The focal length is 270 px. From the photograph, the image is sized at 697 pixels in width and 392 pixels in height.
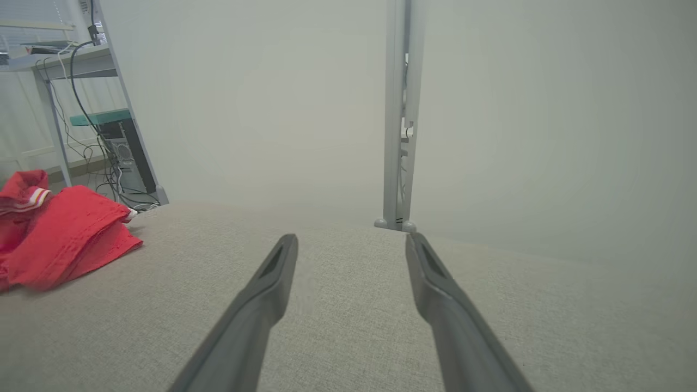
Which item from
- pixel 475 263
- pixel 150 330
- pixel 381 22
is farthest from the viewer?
pixel 381 22

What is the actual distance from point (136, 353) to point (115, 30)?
1083mm

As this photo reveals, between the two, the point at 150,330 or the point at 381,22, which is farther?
the point at 381,22

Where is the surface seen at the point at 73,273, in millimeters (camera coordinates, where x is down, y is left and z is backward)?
(100, 355, -336)

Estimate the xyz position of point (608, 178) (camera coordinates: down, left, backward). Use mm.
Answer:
(-34, -511, -503)

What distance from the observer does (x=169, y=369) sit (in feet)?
0.726

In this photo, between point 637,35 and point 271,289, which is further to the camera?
point 637,35

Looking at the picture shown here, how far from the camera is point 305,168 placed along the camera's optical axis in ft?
2.546

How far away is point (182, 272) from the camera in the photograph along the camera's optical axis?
0.338 m

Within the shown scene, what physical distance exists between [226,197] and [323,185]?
40.2cm

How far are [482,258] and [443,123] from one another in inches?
13.20

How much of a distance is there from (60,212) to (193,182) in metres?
0.674

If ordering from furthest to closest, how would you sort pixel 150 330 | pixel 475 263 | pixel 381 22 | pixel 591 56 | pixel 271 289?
1. pixel 381 22
2. pixel 591 56
3. pixel 475 263
4. pixel 150 330
5. pixel 271 289

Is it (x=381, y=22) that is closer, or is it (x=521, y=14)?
(x=521, y=14)

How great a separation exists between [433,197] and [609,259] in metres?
0.392

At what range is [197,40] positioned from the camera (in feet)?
2.433

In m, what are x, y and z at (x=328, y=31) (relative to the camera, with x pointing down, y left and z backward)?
(-0.372, 0.041, -0.600)

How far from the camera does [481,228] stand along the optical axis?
649 millimetres

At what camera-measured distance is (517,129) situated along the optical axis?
1.761ft

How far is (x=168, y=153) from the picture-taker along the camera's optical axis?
3.248 ft

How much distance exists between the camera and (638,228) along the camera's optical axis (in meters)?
0.513

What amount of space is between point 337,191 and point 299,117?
228mm

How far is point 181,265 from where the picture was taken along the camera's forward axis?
352mm
